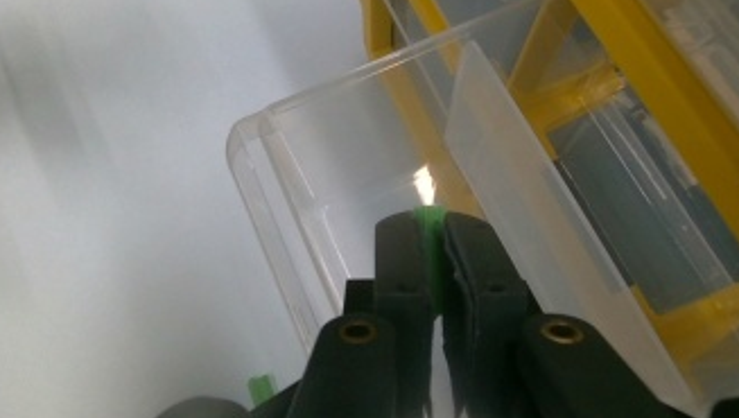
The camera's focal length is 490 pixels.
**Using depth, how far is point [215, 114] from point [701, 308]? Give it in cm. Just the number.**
31.8

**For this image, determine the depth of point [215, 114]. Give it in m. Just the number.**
0.362

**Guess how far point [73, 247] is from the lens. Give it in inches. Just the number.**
13.0

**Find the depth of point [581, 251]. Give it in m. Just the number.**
0.192

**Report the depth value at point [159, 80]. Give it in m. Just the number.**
0.372

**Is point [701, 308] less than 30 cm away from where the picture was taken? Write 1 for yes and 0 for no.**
1

